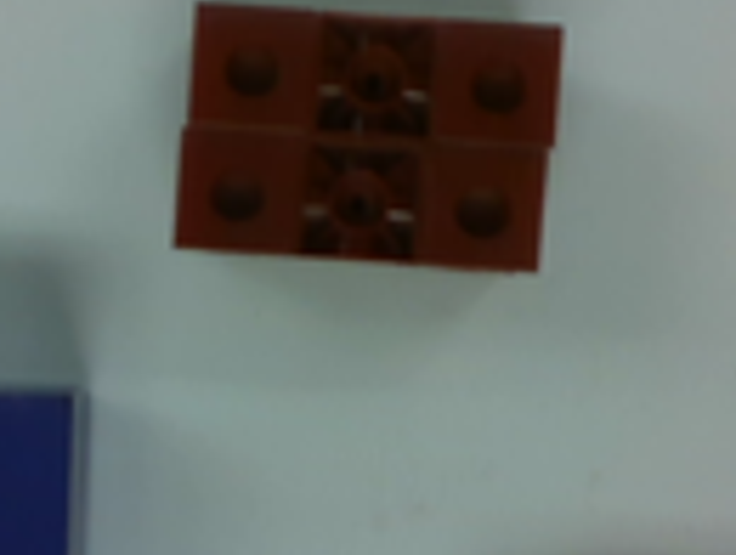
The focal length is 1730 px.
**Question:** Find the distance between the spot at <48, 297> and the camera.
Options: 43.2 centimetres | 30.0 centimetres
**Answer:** 30.0 centimetres

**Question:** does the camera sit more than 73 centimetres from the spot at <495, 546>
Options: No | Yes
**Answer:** No

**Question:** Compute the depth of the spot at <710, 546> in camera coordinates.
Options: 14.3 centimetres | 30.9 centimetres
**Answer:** 30.9 centimetres

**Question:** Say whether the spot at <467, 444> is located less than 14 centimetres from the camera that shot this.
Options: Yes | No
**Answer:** No

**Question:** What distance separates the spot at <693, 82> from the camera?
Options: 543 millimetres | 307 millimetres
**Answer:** 307 millimetres

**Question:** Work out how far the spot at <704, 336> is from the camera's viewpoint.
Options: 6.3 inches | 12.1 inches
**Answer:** 12.1 inches

